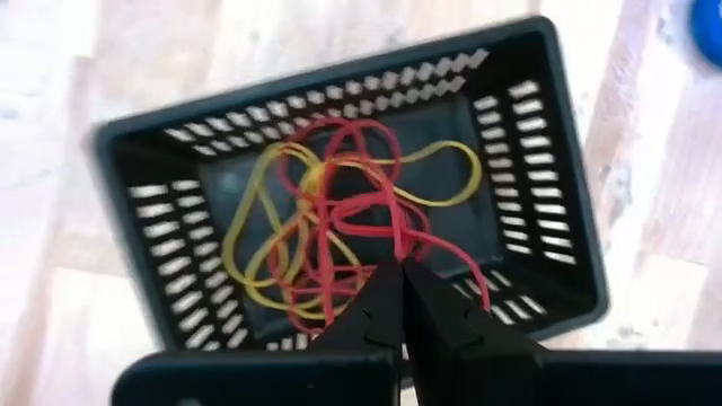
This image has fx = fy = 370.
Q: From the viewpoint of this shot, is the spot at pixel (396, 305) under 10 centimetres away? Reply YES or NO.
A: YES
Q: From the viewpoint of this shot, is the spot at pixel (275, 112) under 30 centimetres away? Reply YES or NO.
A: YES
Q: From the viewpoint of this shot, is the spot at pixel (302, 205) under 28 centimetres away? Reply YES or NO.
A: YES
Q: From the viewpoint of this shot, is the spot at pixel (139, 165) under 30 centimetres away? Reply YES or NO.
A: YES
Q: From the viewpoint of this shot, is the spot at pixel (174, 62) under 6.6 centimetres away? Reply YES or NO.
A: NO
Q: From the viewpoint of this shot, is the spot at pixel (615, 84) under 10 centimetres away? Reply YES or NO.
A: NO
